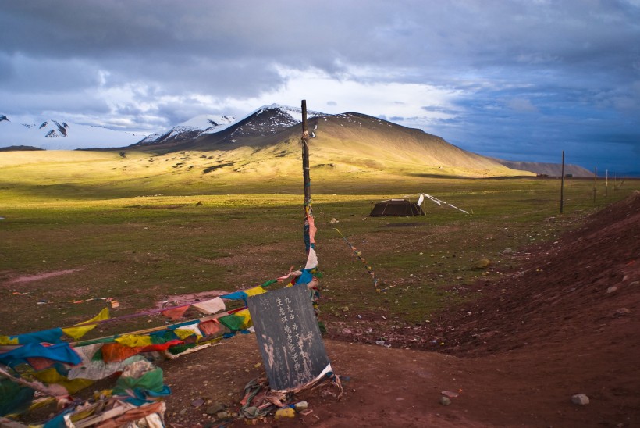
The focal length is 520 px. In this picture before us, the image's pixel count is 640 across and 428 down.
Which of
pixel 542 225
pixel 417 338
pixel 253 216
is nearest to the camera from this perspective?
pixel 417 338

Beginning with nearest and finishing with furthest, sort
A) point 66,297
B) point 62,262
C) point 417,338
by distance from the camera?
point 417,338 → point 66,297 → point 62,262

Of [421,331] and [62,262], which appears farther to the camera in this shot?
[62,262]

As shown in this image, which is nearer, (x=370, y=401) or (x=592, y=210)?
(x=370, y=401)

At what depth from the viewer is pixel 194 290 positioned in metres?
19.5

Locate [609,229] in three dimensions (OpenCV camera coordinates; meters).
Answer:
(11.34, 0.60, 20.30)

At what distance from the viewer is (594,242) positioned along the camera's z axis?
18719mm

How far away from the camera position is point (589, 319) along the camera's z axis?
10.7 meters

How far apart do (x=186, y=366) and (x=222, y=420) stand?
254 centimetres

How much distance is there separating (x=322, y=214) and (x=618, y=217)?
31.0 meters

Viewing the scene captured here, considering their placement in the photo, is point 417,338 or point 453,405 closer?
point 453,405

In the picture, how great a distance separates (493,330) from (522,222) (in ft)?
86.3

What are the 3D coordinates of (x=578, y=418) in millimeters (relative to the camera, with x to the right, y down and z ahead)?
(3460, 2729, 6918)

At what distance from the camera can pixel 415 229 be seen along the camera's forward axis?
121 feet

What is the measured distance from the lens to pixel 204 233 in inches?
1500

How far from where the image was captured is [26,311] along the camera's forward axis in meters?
16.5

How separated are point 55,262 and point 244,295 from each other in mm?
19883

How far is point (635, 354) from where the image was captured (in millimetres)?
8094

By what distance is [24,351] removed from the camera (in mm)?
6961

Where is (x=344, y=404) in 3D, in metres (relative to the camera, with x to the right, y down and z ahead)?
(0.38, 2.93, 7.96)

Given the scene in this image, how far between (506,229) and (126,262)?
22872mm

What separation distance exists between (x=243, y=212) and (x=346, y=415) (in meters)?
50.8

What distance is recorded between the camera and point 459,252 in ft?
84.9
